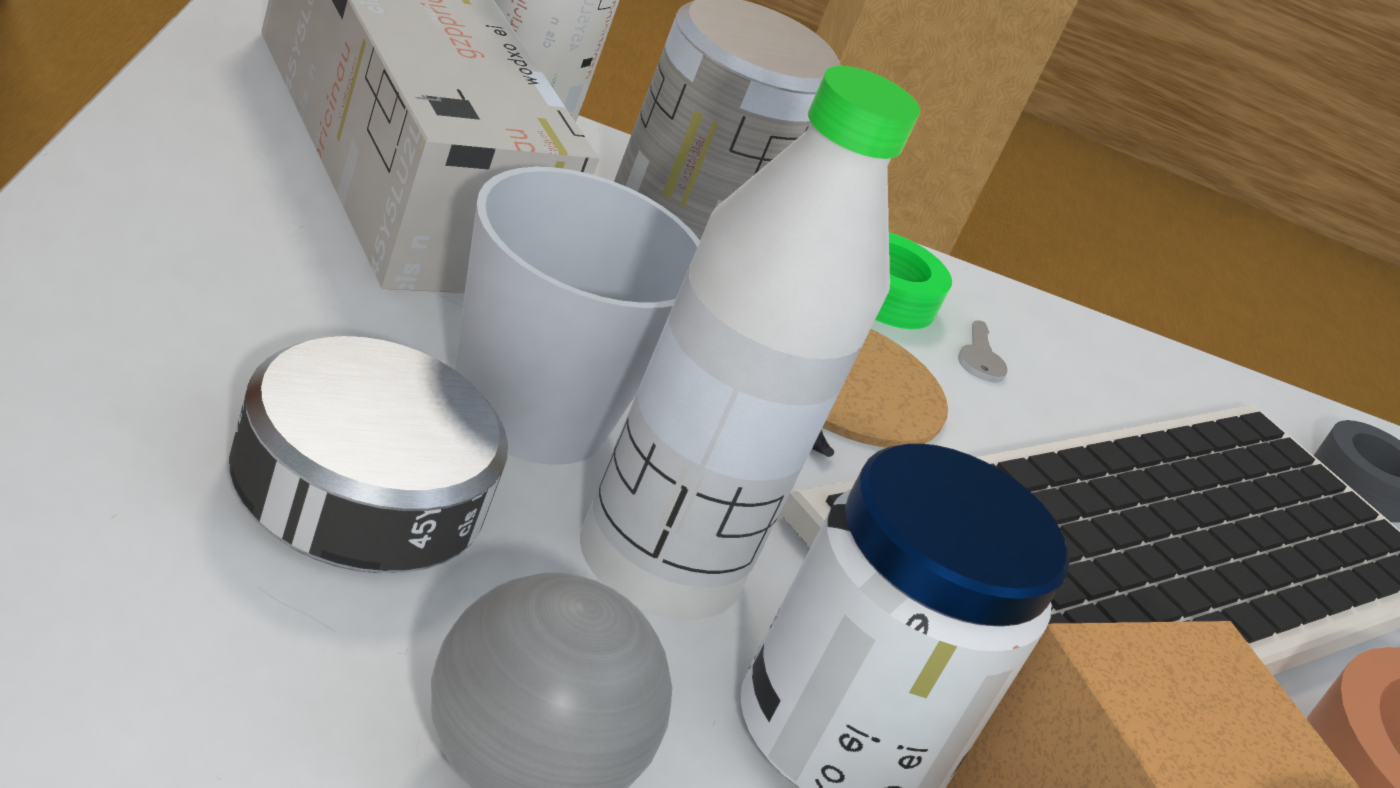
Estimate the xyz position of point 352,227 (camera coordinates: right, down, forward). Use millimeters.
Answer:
(-140, -67, 709)

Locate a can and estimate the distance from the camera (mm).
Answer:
[366, 454], 542 mm

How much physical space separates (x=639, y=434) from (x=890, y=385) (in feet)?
0.697

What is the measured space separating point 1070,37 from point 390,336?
9.694ft

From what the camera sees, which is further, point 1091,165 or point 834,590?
point 1091,165

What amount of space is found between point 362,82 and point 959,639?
1.146 ft

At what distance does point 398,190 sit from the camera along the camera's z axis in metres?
0.667

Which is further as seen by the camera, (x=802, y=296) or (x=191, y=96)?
(x=191, y=96)

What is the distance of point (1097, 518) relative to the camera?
697 mm

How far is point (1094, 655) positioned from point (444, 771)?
7.56 inches

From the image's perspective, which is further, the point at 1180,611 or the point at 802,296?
the point at 1180,611

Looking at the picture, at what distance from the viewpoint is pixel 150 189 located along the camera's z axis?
0.680 metres

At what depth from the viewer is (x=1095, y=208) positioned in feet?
10.606

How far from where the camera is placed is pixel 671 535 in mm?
566

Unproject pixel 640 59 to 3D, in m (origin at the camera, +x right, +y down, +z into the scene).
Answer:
(-0.103, -0.579, 3.051)

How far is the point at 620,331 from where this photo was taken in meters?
0.586

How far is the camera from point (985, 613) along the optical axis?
0.493 metres

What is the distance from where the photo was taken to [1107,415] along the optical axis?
806 millimetres
